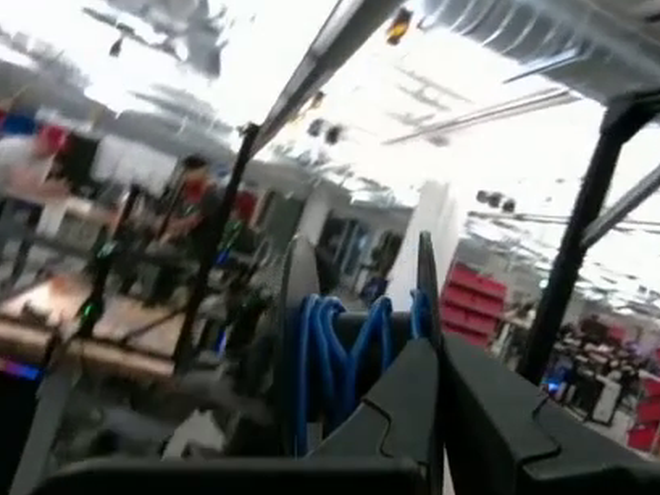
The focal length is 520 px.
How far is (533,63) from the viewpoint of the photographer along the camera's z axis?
2.680 metres

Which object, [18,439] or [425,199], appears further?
[425,199]

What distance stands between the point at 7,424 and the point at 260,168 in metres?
3.885

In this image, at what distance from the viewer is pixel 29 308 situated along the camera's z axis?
85.44 inches

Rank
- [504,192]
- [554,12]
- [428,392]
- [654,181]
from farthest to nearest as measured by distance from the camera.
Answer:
1. [504,192]
2. [554,12]
3. [654,181]
4. [428,392]

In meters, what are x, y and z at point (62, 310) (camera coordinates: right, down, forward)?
(-1.090, 0.261, 2.250)

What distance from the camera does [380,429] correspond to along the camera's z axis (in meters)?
0.064

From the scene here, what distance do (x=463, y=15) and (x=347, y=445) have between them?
2.755m

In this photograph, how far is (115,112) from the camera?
5173 mm

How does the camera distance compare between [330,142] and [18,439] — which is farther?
[330,142]

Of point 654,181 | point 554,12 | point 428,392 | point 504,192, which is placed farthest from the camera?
point 504,192

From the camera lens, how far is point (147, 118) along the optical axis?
5208 mm

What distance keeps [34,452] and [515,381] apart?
8.088 ft

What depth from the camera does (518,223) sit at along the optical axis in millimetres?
5041

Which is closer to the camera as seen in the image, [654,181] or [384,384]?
[384,384]

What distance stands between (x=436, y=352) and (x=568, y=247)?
2.501ft

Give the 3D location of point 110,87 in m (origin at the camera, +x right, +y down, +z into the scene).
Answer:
(-2.028, -1.487, 5.147)

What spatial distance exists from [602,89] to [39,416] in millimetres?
3061

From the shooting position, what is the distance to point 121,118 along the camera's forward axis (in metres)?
5.188

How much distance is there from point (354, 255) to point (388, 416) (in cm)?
549.1

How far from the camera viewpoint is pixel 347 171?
18.360 feet

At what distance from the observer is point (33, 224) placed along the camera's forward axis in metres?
3.995

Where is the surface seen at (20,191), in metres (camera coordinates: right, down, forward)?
(-2.143, -0.389, 3.877)
